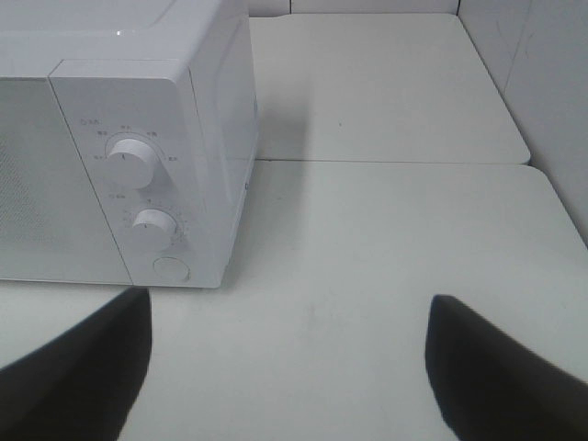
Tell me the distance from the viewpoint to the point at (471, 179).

60 centimeters.

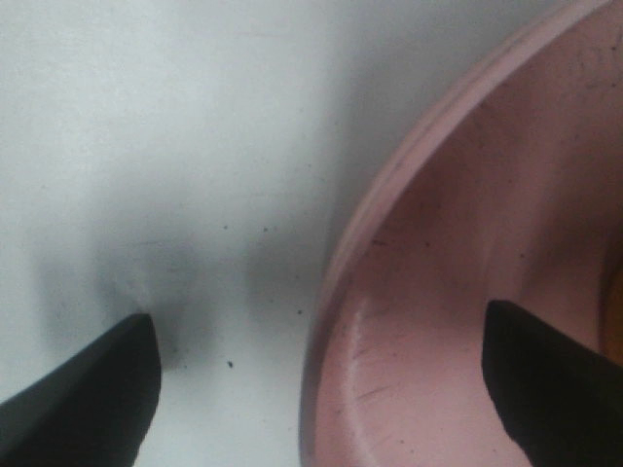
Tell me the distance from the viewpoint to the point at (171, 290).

12 centimeters.

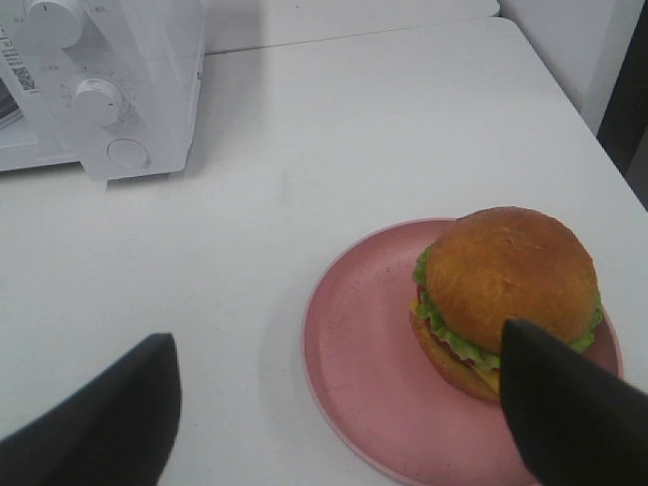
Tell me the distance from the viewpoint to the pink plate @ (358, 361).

39 centimeters.

